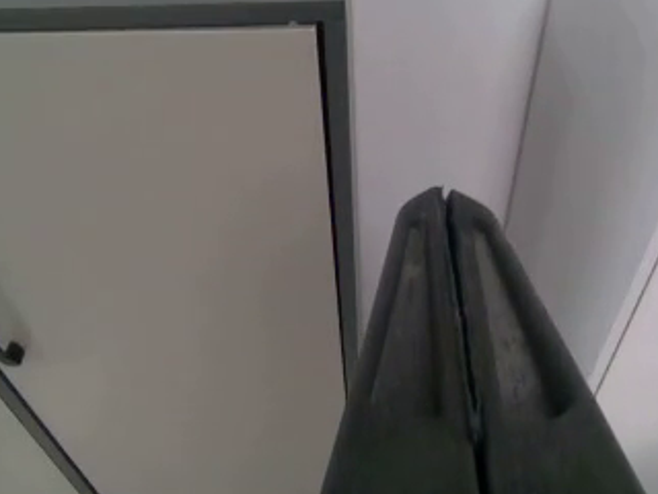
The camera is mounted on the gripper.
Who's closer to the camera, the spot at pixel 268,83 or the spot at pixel 144,355?
spot at pixel 268,83
Which has the larger depth value, the spot at pixel 107,204 or the spot at pixel 126,353?
spot at pixel 126,353
How far off is the spot at pixel 268,83 from the spot at pixel 126,353 in m? Leave out the unit.
0.238
What's the z-distance of the spot at pixel 617,180 from the camera in m? Leave out the unit.
0.412
Please verify whether the lens is less than 0.1 m from the spot at pixel 44,130. Write 1 for yes and 0 for no.
0
Give me the depth of the spot at pixel 68,350. Answer in m. Leave out the unit.
0.451
distance the spot at pixel 107,204 and the spot at pixel 617,180
Answer in m. Leave out the unit.
0.299
